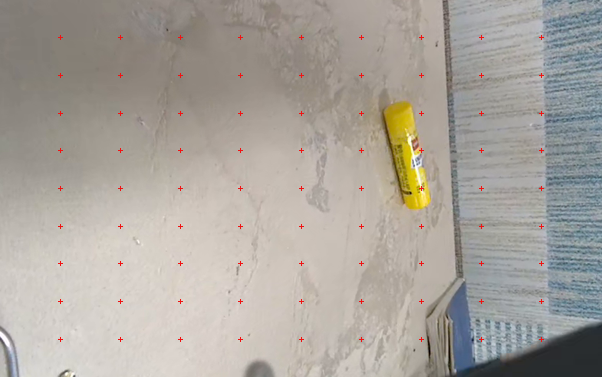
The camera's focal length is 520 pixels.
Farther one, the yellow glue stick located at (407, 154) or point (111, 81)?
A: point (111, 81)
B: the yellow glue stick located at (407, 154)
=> B
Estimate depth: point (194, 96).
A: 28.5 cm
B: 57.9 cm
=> A
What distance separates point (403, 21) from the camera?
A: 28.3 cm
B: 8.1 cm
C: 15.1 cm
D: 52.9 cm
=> D
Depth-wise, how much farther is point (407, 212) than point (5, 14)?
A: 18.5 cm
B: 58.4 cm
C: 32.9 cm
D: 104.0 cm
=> C
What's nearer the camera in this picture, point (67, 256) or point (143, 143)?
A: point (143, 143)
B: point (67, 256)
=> B
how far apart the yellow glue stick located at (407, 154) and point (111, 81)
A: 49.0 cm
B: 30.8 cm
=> B
